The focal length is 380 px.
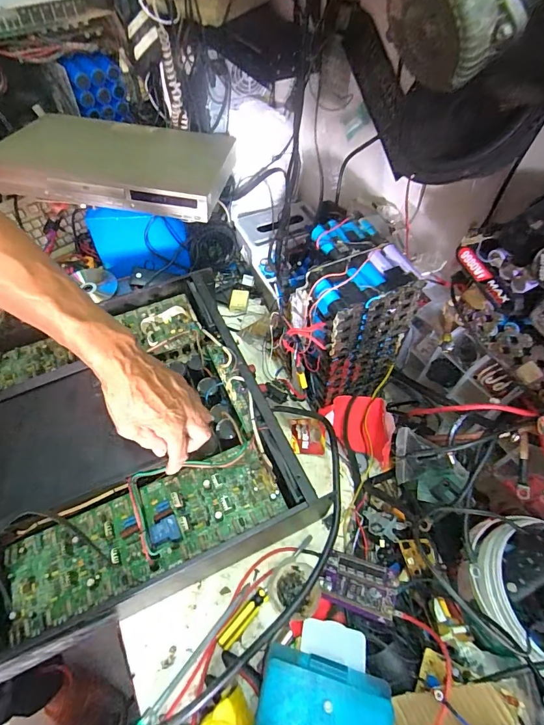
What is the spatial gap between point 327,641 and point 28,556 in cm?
35.9

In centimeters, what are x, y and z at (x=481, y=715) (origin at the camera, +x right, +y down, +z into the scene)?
(18.4, 31.2, 34.7)

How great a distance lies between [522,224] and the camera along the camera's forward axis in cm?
36.9

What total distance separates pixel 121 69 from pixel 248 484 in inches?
36.81

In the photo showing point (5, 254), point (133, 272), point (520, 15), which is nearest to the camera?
point (520, 15)

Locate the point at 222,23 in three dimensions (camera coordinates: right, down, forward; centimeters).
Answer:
(-8.1, -54.1, 59.4)

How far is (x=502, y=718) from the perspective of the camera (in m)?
0.343

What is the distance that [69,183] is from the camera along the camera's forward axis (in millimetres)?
617

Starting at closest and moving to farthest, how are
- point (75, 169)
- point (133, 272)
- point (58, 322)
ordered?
1. point (58, 322)
2. point (75, 169)
3. point (133, 272)

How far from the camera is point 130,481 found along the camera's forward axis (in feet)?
1.497

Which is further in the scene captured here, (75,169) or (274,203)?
(274,203)

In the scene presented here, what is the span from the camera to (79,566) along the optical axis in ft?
1.390

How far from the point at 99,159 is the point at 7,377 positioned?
0.412 metres

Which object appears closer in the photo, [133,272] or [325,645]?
[325,645]

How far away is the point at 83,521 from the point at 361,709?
0.361 m

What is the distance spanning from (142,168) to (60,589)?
63.5cm

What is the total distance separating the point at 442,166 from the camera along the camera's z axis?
39.1cm

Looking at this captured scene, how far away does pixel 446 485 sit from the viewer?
0.517m

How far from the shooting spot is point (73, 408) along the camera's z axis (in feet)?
1.682

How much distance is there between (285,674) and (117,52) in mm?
1141

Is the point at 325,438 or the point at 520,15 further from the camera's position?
the point at 325,438

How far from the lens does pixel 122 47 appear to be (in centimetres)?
80.4

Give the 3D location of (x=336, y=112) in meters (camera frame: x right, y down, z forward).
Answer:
(0.111, -0.434, 0.658)
